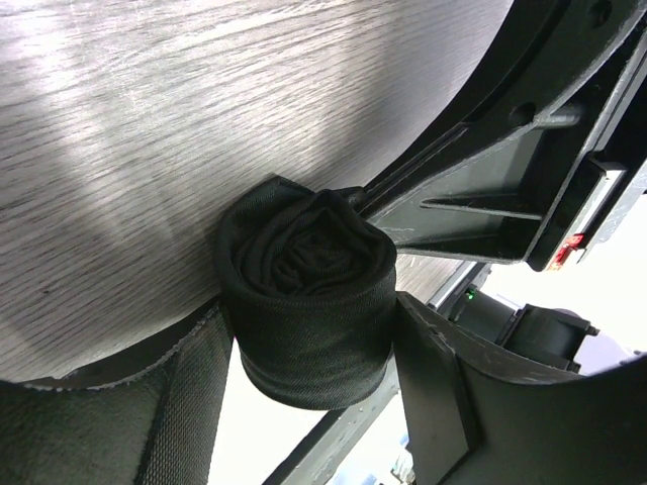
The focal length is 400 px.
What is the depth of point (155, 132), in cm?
9.7
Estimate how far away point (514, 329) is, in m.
0.435
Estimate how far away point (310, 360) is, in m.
0.118
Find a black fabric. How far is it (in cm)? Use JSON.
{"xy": [306, 270], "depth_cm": 12.6}
